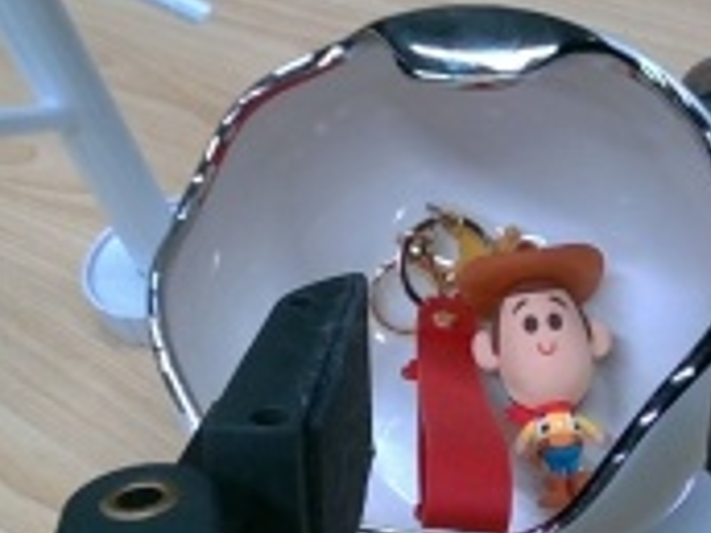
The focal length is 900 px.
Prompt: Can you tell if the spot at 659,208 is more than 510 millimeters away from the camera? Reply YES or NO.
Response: NO

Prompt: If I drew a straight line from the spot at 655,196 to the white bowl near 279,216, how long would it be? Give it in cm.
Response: 9.9 centimeters

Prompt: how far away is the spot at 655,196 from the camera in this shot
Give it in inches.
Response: 8.8 inches

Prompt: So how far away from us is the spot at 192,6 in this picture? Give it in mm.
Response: 243 millimeters

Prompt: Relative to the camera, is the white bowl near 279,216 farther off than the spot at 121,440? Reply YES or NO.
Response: NO

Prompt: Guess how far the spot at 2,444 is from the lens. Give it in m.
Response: 0.306 meters

